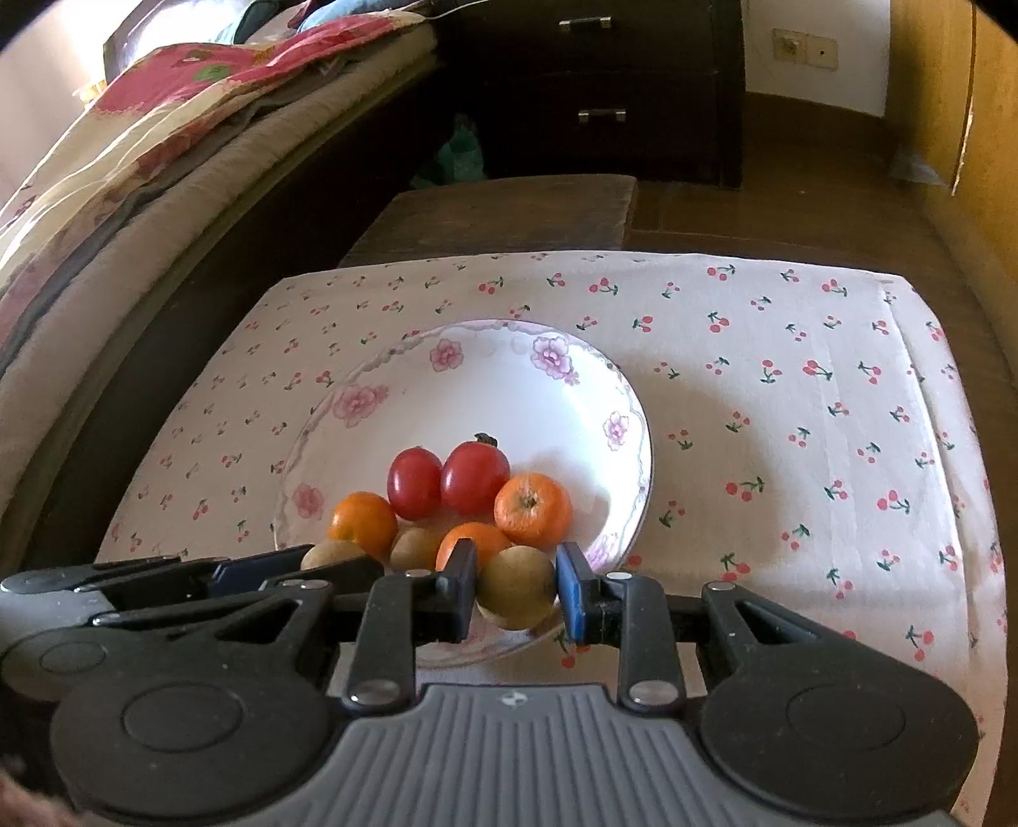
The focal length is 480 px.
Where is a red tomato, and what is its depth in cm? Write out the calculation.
Pixel: (415, 472)
Opposite edges: (413, 521), (415, 447)
Size in pixels = sqrt((415 - 413)^2 + (521 - 447)^2) = 74 px
True size: about 3.5 cm
Distance = focal length * true size / size in pixels = 480 * 3.5 / 74 = 22.7 cm
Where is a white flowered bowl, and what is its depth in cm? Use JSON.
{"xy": [557, 403], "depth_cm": 24.7}
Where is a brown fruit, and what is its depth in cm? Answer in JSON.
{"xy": [517, 578], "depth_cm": 13.2}
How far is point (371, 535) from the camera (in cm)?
20.7
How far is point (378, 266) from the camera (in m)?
0.40
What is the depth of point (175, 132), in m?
0.32
